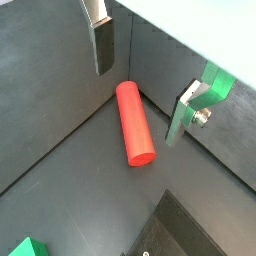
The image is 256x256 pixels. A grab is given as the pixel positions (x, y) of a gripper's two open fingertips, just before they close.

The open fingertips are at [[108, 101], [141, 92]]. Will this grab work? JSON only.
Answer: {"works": false, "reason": "off_balance"}

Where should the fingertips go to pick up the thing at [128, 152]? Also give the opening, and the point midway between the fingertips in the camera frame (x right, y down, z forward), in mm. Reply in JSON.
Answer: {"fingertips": [[116, 127], [149, 119]], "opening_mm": 73, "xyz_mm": [18, -9, 344]}

